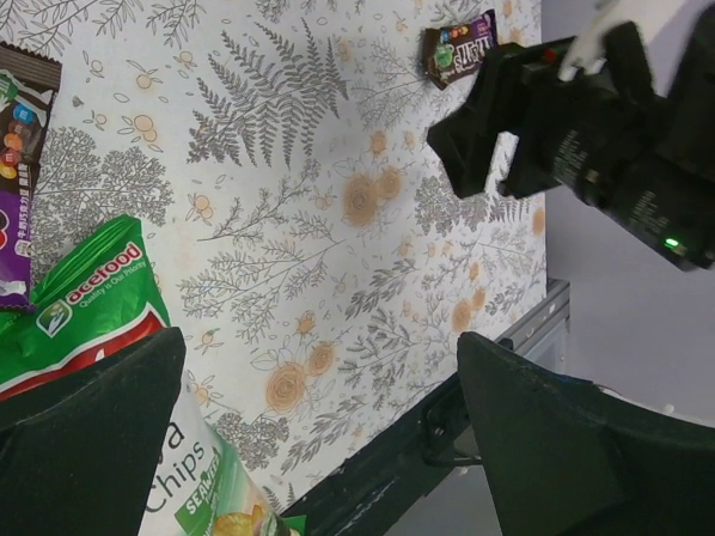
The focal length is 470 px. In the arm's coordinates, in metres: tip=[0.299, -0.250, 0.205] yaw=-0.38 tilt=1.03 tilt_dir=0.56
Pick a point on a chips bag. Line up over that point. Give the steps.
Chips bag: at (99, 303)
Spot straight below the gripper: (147, 297)
Error right in the image ≈ -0.023 m
Error up in the image ≈ -0.001 m
Image right, in the arm's axes = (cos(yaw), sin(yaw)) = (cos(-0.38), sin(-0.38)) = (0.929, -0.371)
Image up, in the arm's axes = (-sin(yaw), cos(yaw)) = (0.371, 0.929)
Move = error right × image right + error up × image up = -0.023 × (0.929, -0.371) + (-0.001) × (0.371, 0.929) = (-0.022, 0.008) m
Goal = tip + move = (0.299, -0.250) + (-0.022, 0.008) = (0.277, -0.242) m
Length of the move = √((-0.022)² + 0.008²) = 0.023 m
Already lined up (within 0.02 m)? 0.023 ≥ 0.02, so no
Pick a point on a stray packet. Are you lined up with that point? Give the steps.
Stray packet: at (4, 86)
Spot straight below the gripper: (147, 297)
Error right in the image ≈ -0.049 m
Error up in the image ≈ 0.102 m
Image right, in the arm's axes = (cos(yaw), sin(yaw)) = (cos(-0.38), sin(-0.38)) = (0.929, -0.371)
Image up, in the arm's axes = (-sin(yaw), cos(yaw)) = (0.371, 0.929)
Move = error right × image right + error up × image up = -0.049 × (0.929, -0.371) + 0.102 × (0.371, 0.929) = (-0.008, 0.113) m
Goal = tip + move = (0.299, -0.250) + (-0.008, 0.113) = (0.291, -0.137) m
Length of the move = √((-0.008)² + 0.113²) = 0.113 m
Lined up (within 0.02 m)? 0.113 ≥ 0.02, so no
